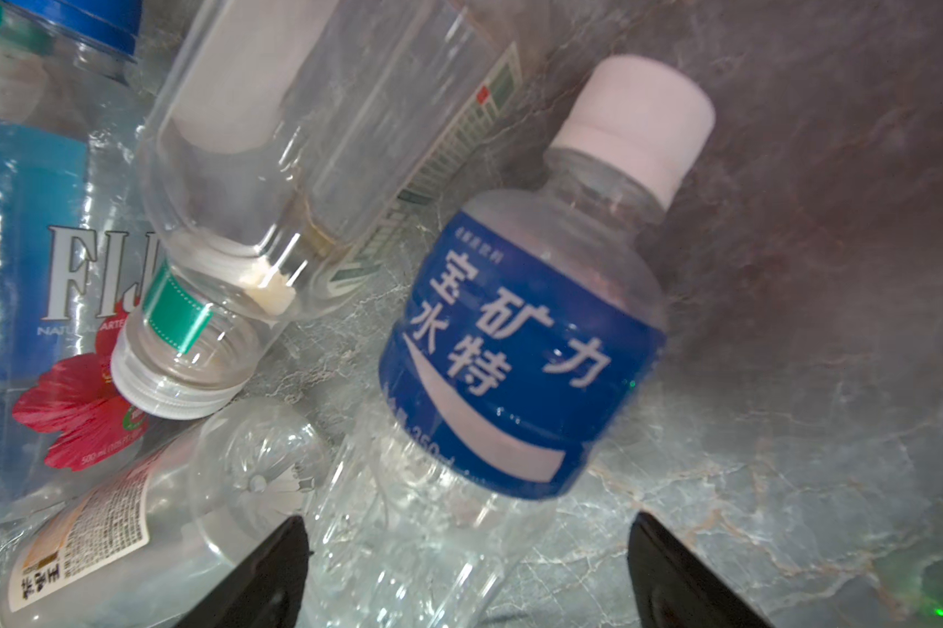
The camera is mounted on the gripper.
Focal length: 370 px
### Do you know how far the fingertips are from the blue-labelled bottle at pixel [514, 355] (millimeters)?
49 mm

